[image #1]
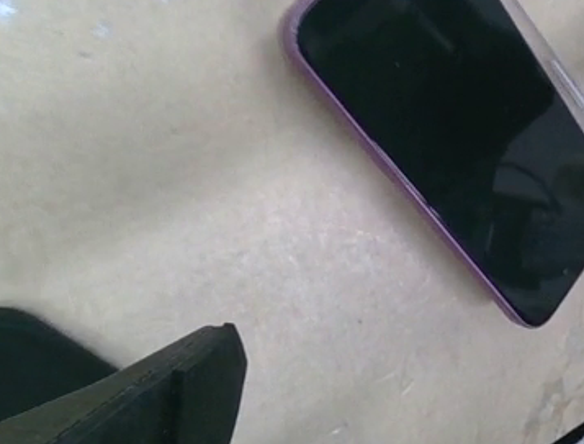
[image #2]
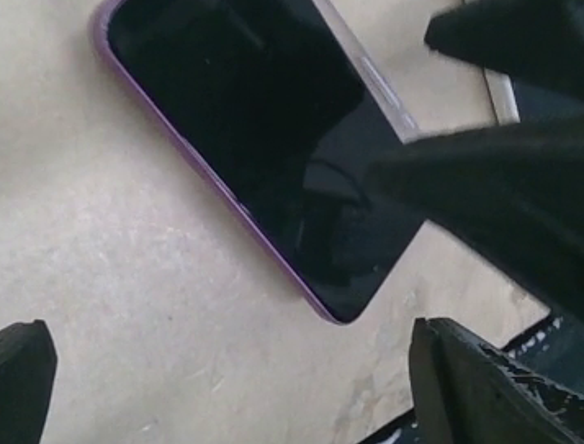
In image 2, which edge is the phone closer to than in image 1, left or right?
left
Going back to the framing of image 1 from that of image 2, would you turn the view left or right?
left
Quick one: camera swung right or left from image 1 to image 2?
right
